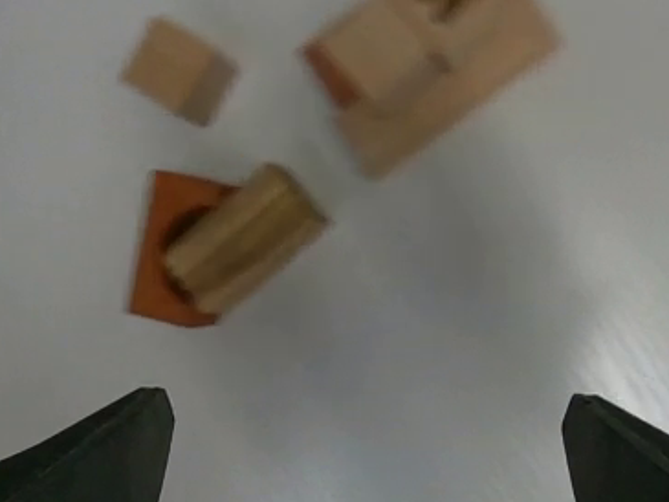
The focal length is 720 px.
**Determine the distance from pixel 87,242 to pixel 268,88.
[A] 108 mm
[B] 152 mm**
[A] 108 mm

**Camera distance of pixel 473,343?
[A] 141 mm
[B] 290 mm
[C] 69 mm
[D] 33 mm**
[B] 290 mm

**is pixel 429,112 behind pixel 116,228 depth-wise
[A] No
[B] Yes**
[A] No

**At what distance from the camera does pixel 87,242 appear?
[A] 224 mm
[B] 334 mm**
[B] 334 mm

**Find the depth of pixel 169,372.
[A] 322 mm
[B] 155 mm
[C] 75 mm**
[A] 322 mm

**Is the gap between the camera and pixel 268,88 smaller than 600 mm?
[A] No
[B] Yes**
[B] Yes

**What's the z-distance of pixel 475,22 from the camera?
[A] 541 mm
[B] 257 mm**
[B] 257 mm

**How far does pixel 429,112 sit from pixel 473,343?
[A] 94 mm
[B] 381 mm
[C] 189 mm**
[A] 94 mm

